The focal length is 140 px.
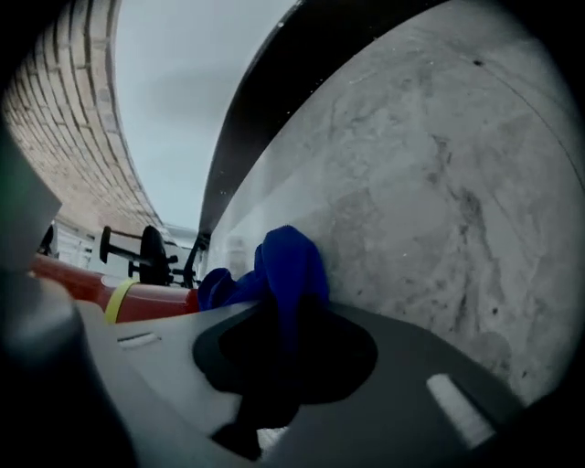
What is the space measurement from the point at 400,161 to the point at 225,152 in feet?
1.09

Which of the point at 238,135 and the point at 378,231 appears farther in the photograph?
the point at 238,135

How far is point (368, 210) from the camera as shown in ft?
0.28

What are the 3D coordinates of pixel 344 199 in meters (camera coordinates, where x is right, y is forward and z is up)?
(0.042, 0.103, 0.024)

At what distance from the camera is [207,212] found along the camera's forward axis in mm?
559

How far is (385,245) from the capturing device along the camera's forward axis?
7.5 centimetres

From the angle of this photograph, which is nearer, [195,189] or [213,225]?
[195,189]

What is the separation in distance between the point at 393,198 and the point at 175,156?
1.508ft

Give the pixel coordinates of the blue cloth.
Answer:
(291, 260)

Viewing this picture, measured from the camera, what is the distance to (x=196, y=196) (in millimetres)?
451

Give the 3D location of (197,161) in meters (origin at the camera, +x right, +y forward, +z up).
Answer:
(-0.245, 0.304, 0.182)

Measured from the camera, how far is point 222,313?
6.6 cm

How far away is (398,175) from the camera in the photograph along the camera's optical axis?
2.79 inches

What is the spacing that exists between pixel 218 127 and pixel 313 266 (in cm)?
31.2

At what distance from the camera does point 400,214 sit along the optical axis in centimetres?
6.9

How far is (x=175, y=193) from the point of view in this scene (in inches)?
17.20

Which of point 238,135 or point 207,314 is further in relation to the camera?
point 238,135

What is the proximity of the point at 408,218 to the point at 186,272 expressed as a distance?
1.25 m
